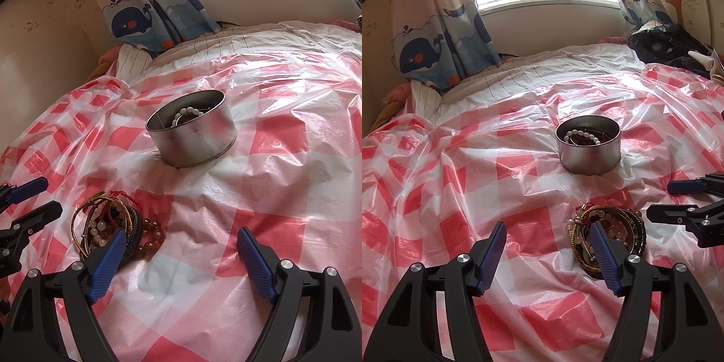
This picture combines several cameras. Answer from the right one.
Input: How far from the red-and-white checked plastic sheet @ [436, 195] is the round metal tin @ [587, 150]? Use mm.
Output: about 228 millimetres
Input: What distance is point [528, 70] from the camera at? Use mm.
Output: about 649 millimetres
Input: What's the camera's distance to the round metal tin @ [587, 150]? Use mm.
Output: about 211 millimetres
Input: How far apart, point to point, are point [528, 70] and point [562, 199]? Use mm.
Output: about 689 millimetres
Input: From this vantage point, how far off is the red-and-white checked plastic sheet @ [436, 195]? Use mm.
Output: about 226 millimetres
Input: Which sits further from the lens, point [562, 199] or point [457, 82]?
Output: point [457, 82]
